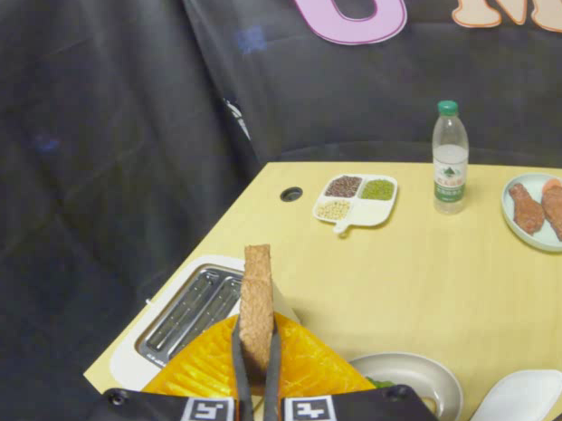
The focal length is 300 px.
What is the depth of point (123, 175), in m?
0.716
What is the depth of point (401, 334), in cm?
33.6
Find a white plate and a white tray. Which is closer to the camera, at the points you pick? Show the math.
White plate: at (411, 369), depth ≈ 27.2 cm
White tray: at (371, 211), depth ≈ 54.1 cm
Comparison: 27.2 < 54.1
Closer: white plate
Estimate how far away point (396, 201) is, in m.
0.558
